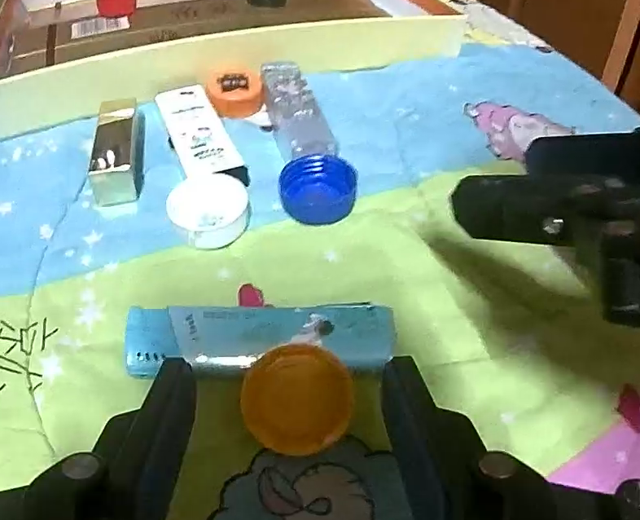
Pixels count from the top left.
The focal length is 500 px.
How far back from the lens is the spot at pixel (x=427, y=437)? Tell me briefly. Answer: 3.5 inches from the camera.
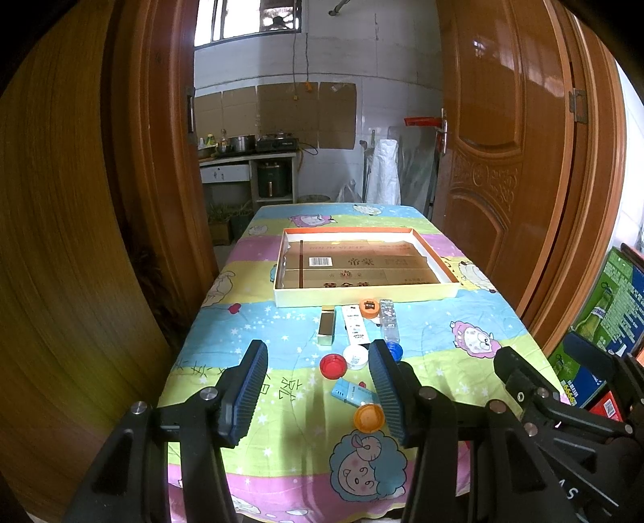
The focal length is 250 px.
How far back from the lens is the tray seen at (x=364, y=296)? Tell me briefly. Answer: 14.2 inches from the camera.
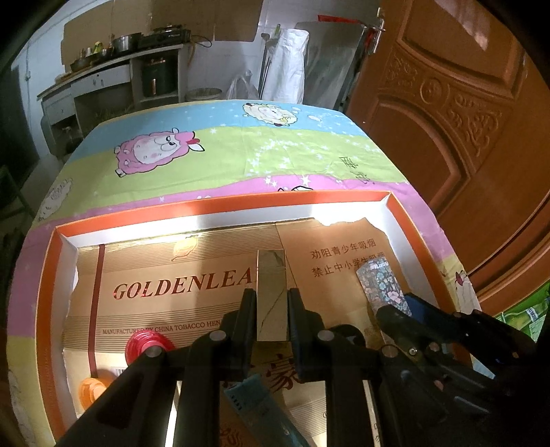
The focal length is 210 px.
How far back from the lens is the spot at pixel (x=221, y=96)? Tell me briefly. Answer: 49.7 inches from the camera.
